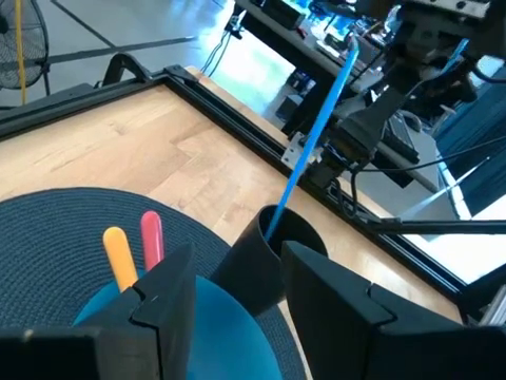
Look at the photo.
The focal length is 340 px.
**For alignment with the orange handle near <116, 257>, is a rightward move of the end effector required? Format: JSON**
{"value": false}

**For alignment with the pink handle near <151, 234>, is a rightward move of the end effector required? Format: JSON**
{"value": false}

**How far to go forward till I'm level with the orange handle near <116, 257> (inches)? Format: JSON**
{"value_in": 4.9}

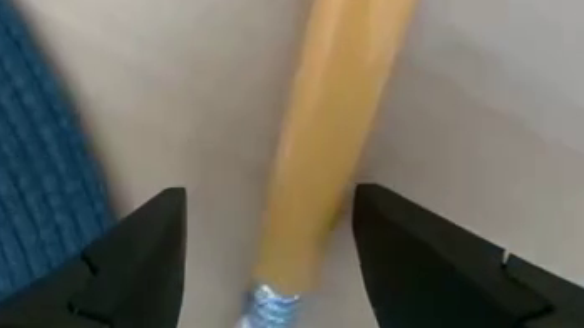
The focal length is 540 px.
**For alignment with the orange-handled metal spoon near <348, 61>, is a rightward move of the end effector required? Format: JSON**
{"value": true}

